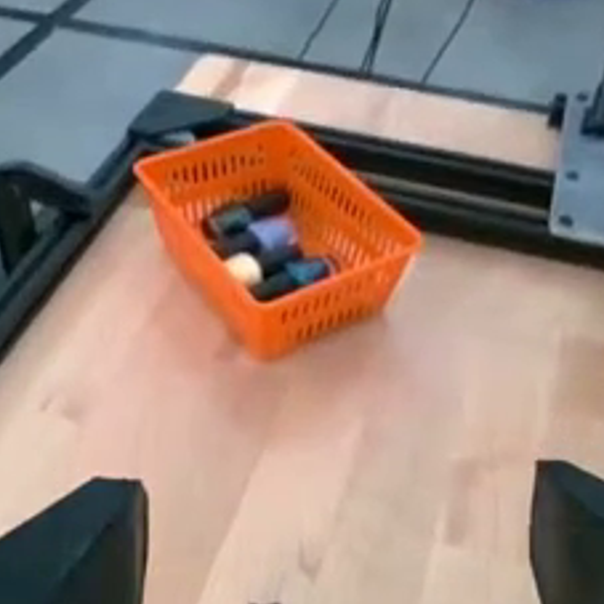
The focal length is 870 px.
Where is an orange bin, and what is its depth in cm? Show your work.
Pixel: (264, 158)
Edges: (198, 287), (342, 165)
Apparent span = √((342 − 198)² + (287 − 165)²) = 189 px
Real span ≈ 11.8 cm
Distance from the camera = focal length × real span / apparent span = 870 × 11.8 / 189 = 54.3 cm
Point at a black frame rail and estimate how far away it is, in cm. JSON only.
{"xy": [472, 198], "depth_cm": 58.3}
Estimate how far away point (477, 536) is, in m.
0.410
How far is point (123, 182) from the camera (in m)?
0.582
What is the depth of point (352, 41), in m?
2.546
